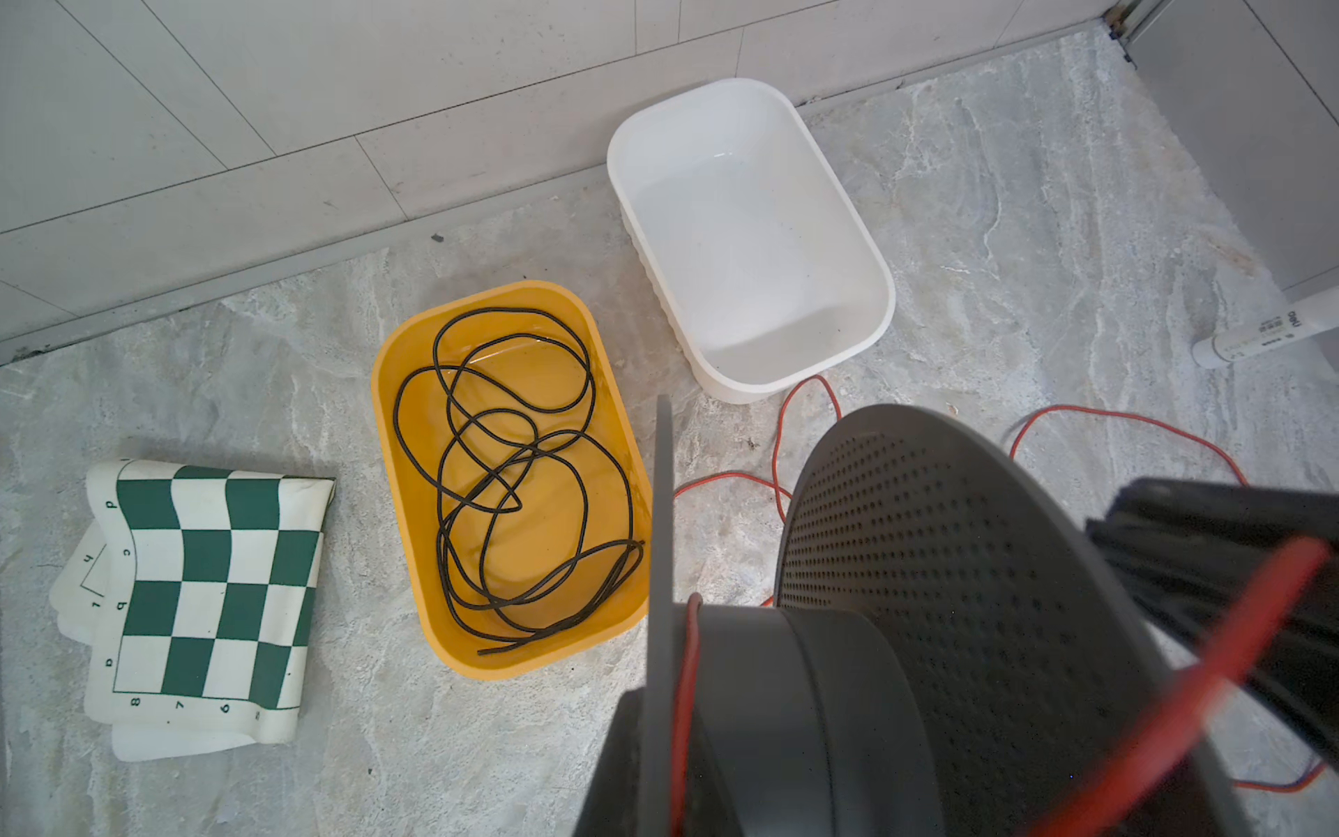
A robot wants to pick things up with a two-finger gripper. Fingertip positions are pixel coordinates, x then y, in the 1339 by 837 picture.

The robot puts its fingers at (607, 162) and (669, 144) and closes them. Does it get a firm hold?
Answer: No

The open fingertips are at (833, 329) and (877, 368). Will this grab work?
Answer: Yes

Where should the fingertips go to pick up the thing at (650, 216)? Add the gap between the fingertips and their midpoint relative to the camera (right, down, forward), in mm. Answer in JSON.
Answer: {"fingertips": [[621, 276], [668, 260]], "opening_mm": 40, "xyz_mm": [-2, -135, 382]}

